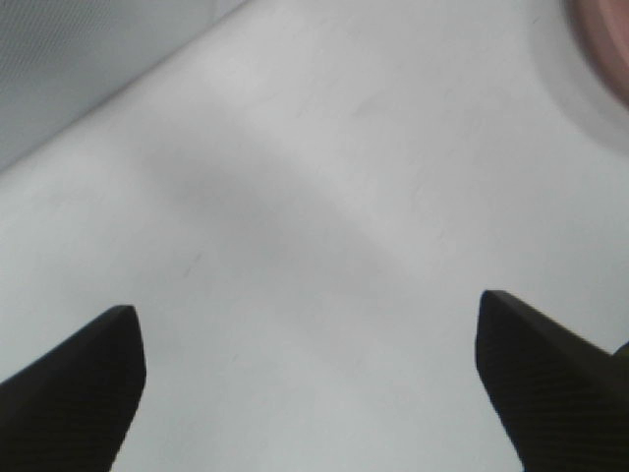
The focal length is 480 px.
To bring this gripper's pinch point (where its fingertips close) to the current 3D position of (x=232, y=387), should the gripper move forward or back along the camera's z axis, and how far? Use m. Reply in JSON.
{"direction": "forward", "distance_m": 0.134}

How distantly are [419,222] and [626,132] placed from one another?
0.618 feet

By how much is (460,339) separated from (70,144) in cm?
24.6

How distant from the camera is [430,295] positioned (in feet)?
0.967

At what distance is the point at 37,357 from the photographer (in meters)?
0.239

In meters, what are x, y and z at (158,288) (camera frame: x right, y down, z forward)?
(-0.081, 0.039, 0.258)

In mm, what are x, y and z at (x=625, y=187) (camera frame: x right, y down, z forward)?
(224, -19, 350)

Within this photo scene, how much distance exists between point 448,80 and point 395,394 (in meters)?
0.210

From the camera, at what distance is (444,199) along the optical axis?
0.314 m

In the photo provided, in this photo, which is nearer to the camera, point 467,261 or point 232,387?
point 232,387

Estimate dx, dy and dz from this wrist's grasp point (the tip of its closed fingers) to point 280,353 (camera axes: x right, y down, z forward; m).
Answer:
(-0.017, 0.044, 0.145)

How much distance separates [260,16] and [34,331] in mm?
224

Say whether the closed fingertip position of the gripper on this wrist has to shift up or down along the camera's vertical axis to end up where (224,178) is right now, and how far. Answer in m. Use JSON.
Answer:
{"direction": "up", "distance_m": 0.053}

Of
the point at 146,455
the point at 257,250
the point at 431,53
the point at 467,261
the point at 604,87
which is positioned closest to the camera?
the point at 146,455

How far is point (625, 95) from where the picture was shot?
0.361 m

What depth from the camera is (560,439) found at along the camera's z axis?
8.8cm

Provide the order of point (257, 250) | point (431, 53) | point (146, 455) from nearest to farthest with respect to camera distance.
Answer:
point (146, 455)
point (257, 250)
point (431, 53)

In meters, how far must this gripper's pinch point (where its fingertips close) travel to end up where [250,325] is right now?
0.151

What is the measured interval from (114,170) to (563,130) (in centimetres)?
30.2

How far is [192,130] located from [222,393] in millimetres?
148

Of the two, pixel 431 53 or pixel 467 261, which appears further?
pixel 431 53

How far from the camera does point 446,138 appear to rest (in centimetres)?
32.6

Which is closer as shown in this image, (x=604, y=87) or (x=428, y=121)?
(x=428, y=121)

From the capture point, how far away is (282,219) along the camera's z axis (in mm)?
284

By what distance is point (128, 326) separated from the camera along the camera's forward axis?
11.2 cm

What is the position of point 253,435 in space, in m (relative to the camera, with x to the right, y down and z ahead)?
(-0.031, 0.114, 0.252)

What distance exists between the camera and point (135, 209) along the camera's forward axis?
265mm
